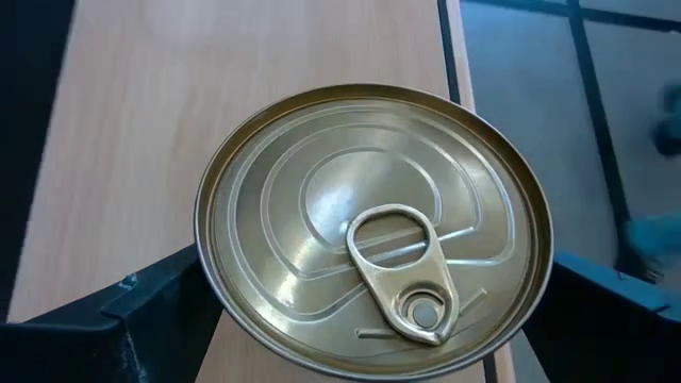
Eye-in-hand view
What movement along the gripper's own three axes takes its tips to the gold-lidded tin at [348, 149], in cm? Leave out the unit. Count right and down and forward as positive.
(-0.8, -3.4, -0.5)
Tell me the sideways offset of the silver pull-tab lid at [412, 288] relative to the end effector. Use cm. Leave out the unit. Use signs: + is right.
0.6
